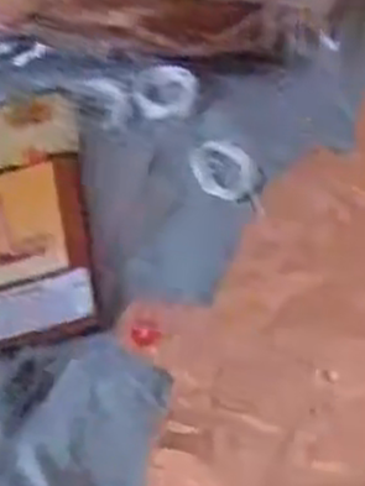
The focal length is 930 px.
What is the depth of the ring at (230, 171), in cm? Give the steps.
Opposite edges: (191, 172), (261, 172)
Actual span ≈ 3.8 cm
Span in the image = 261 − 191 = 70 px
Distance = focal length × actual span / span in the image = 930 × 3.8 / 70 = 50.5 cm
